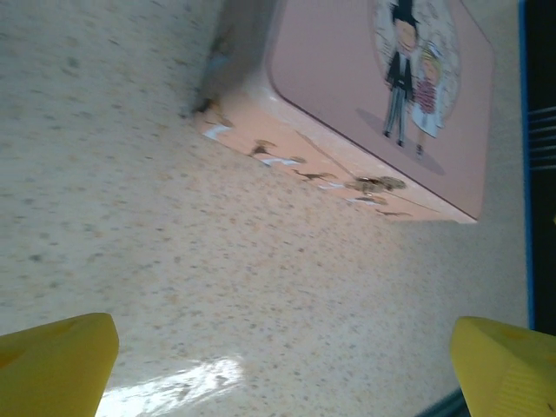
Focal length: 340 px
Can you see the box lid? True or false?
=> True.
Distance of the point at 269,373 from the lens? No need to be exact. Answer in a sentence.
=> The point at 269,373 is at a depth of 252 mm.
Is the point at 451,331 nearer than 200 mm to the camera or not? True or false?
=> False.
